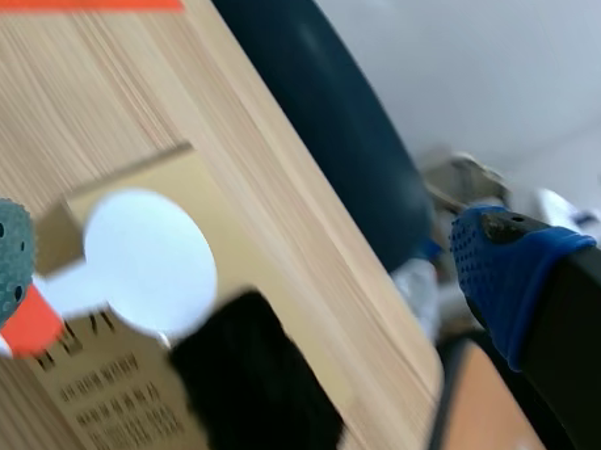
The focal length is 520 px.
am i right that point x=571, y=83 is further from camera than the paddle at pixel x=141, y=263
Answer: yes
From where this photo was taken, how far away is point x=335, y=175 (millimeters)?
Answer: About 655 millimeters.
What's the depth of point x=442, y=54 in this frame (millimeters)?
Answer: About 1736 millimeters.
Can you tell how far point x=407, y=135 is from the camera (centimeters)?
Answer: Roughly 215.2 centimeters.
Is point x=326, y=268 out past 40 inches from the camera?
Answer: no
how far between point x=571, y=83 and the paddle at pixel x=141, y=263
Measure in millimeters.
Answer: I get 2248 millimeters.
